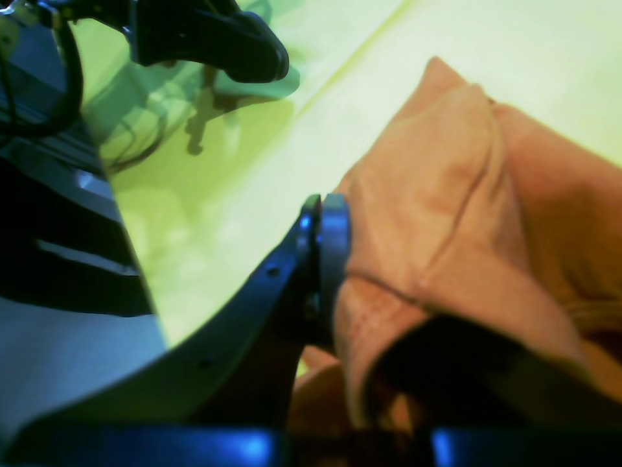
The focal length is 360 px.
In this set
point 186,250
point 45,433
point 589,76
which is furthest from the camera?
point 186,250

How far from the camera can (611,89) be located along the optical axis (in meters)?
0.17

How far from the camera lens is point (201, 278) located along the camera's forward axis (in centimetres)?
24.3

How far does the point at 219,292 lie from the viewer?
23.4cm

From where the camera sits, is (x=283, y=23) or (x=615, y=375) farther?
(x=283, y=23)

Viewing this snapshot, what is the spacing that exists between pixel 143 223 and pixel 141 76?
0.16 m

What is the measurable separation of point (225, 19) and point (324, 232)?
197mm

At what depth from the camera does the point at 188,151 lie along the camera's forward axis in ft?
0.96

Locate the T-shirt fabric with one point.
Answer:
(451, 209)

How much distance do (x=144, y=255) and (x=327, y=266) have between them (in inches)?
8.64

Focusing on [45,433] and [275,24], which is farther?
[275,24]

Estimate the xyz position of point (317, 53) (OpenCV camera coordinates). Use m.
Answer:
(0.006, -0.136, 0.271)

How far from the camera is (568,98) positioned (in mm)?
179

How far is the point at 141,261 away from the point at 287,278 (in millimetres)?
222

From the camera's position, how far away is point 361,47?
0.25 meters

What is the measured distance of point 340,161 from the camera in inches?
8.99

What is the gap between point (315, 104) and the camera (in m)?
0.25

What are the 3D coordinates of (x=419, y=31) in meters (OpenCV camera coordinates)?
(0.075, -0.139, 0.237)
